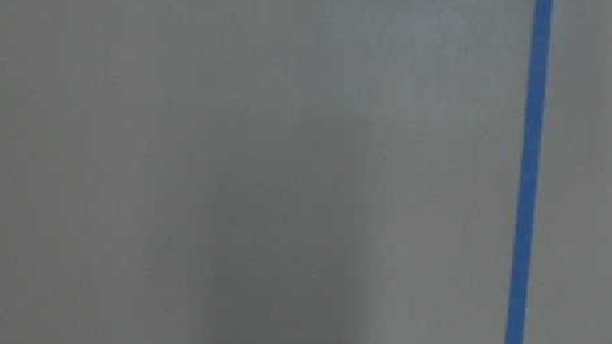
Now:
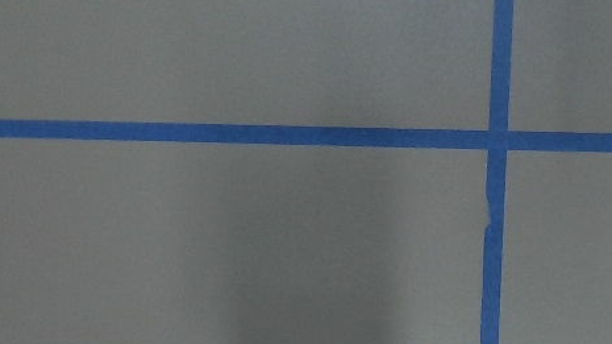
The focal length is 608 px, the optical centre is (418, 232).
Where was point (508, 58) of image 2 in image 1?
[520, 333]
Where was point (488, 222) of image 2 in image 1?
out of view
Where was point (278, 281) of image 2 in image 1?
out of view
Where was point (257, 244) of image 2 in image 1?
out of view
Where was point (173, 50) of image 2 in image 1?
[202, 305]
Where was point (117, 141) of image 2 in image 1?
out of view
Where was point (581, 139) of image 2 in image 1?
out of view
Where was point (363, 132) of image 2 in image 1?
out of view
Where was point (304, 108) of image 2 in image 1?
out of view
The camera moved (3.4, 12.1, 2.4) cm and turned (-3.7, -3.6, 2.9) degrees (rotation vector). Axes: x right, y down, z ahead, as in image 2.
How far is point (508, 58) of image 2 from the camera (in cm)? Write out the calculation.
Match in image 1: (520, 333)
Lens distortion: small
With the camera's turn undone = (520, 333) rotated by (3.7, 3.6, -2.9) degrees = (563, 288)
Shift in y = 288 − 58 = 230 px
Pixels from centre = 288 − 232 = 56 px
Depth = (focal length × move down − pixels from centre × move ahead) / shift = (608 × 12.1 − 56 × 2.4) / 230 = (7356.8 − 134.4) / 230 = 7222.4 / 230 = 31.4 cm
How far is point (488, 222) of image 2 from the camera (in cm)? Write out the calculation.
Match in image 1: out of view, so can't triangulate
Depth ≈ 32.1 cm
